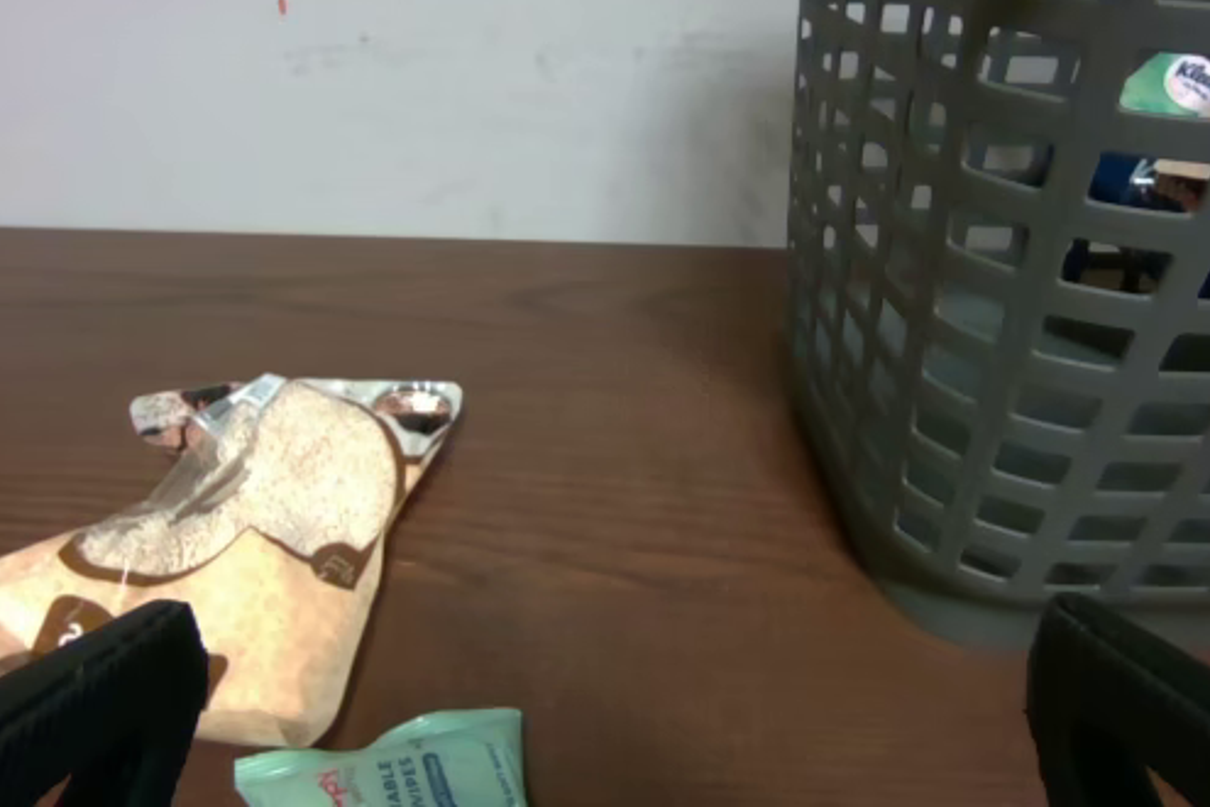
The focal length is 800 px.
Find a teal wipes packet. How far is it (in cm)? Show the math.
Location: (443, 761)
Opposite edges: (243, 758), (519, 758)
Apparent size = 519 - 243 = 276 px
Actual size: about 8.2 cm
Distance = focal length * actual size / apparent size = 800 * 8.2 / 276 = 23.8 cm
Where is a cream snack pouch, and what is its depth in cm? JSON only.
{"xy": [248, 539], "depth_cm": 31.0}
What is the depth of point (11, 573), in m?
0.285
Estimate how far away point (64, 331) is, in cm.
48.9
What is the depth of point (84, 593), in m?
0.278
